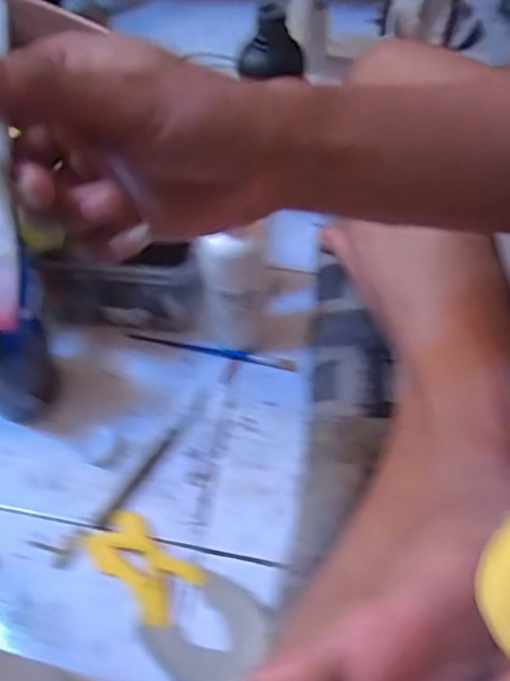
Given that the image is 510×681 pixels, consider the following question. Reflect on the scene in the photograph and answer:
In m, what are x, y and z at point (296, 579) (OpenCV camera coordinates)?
(0.030, 0.174, 0.417)

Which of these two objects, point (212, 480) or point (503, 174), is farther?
point (212, 480)

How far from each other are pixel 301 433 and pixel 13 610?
0.275 metres

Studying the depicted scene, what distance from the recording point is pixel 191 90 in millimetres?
226

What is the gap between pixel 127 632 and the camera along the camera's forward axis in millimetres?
424

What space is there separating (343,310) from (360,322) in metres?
0.022

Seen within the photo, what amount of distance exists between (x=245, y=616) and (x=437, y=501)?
0.566 feet

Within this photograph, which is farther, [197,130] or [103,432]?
[103,432]

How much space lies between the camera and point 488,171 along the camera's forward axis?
0.315 m

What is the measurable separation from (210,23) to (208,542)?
740 mm

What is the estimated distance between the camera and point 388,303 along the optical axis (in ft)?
1.555

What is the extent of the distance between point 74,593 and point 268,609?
15.3cm

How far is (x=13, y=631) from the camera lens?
1.381 ft

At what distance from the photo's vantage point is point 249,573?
0.446 m

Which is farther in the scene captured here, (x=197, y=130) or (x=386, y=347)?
(x=386, y=347)

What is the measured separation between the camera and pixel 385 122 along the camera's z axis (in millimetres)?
281

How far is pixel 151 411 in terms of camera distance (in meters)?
0.527

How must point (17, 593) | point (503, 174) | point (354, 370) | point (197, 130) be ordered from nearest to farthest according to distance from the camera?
point (197, 130), point (503, 174), point (17, 593), point (354, 370)

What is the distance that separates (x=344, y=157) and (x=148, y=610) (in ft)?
1.129

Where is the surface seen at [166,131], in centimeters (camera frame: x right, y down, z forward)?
(-3.3, -7.5, 22.1)

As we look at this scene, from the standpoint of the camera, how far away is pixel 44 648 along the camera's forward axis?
417 mm

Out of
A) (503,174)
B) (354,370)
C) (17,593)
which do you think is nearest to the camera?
(503,174)

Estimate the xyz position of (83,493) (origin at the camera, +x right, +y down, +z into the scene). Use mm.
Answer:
(-147, 131, 485)
